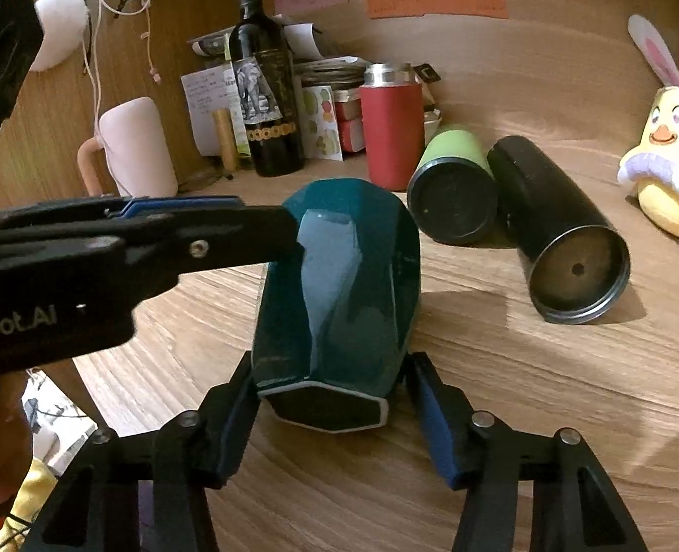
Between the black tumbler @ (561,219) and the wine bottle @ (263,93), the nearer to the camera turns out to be the black tumbler.
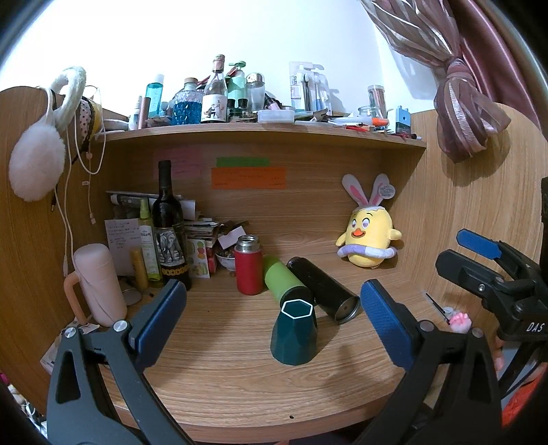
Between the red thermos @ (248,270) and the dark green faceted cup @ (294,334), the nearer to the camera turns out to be the dark green faceted cup.
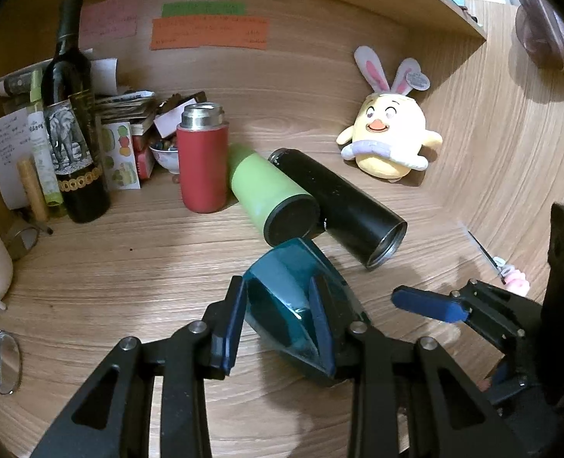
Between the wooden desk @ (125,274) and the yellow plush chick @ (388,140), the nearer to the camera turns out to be the wooden desk.
